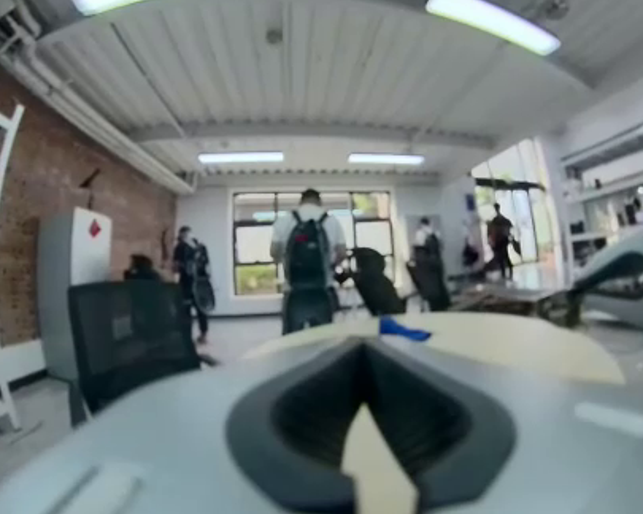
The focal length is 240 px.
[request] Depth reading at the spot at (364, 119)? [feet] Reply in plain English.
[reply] The depth is 9.5 feet.
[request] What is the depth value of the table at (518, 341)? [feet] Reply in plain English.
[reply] About 1.9 feet.
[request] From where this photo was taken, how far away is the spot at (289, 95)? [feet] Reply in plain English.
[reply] Roughly 7.8 feet from the viewpoint.
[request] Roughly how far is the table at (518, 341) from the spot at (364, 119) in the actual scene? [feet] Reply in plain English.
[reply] Just about 10.4 feet.
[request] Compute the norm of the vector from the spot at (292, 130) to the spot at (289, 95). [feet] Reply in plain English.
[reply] They're about 1.9 feet apart.
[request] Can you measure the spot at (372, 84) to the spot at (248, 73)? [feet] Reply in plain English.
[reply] Close to 4.4 feet.
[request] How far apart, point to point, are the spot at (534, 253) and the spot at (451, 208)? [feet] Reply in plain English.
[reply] Straight line: 10.3 feet.
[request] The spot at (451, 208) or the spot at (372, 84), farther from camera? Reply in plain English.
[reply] The spot at (451, 208).
